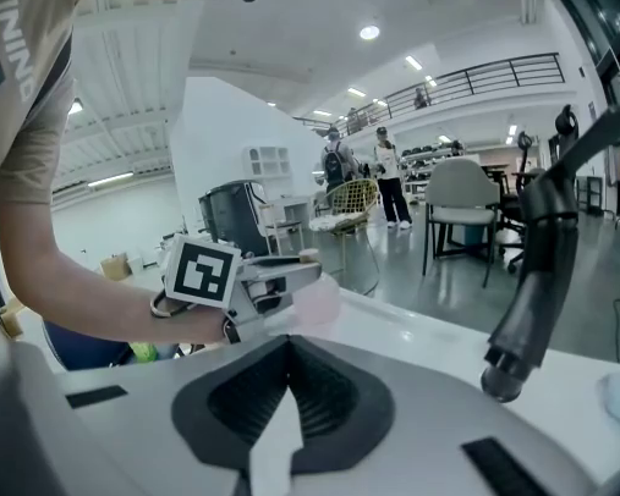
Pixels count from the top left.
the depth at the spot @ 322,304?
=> 0.28 m from the camera.
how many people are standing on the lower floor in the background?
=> two people
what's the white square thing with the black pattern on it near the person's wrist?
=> it's a square fiducial marker, like an aruco tag.
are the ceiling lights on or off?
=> the ceiling lights are on.
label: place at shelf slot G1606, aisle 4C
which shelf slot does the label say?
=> G1606
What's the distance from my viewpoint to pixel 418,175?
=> Roughly 5.07 m.
